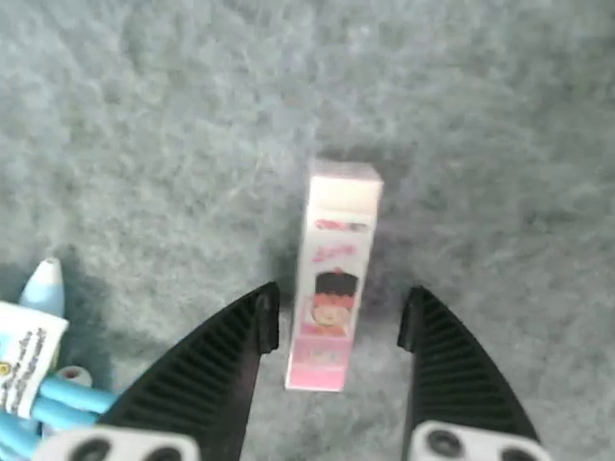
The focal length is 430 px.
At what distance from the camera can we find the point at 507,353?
13.3 centimetres

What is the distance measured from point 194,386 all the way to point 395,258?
0.062 m

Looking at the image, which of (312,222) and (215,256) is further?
(215,256)

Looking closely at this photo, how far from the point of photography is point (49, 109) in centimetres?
10.5

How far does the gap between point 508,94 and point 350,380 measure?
0.093m

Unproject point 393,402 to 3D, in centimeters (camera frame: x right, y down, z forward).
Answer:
(2.4, 5.5, 13.9)

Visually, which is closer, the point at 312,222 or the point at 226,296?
the point at 312,222

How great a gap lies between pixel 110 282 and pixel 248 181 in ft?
0.161

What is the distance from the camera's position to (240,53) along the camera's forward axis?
0.337ft

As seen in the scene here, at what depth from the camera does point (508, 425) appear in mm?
78

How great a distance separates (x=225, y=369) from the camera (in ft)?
0.312

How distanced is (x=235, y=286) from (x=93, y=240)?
0.040m

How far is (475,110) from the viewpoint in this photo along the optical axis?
109mm

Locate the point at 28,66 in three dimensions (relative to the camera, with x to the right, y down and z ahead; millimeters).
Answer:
(-68, -39, 102)

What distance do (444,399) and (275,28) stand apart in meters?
0.089

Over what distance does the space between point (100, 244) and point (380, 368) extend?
0.291 ft

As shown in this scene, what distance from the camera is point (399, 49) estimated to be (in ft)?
0.340

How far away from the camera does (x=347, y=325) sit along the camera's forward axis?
0.113 metres

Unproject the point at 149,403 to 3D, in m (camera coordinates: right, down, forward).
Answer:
(-0.031, 0.033, 0.082)

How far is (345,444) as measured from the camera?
144mm

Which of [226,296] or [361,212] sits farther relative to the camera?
[226,296]
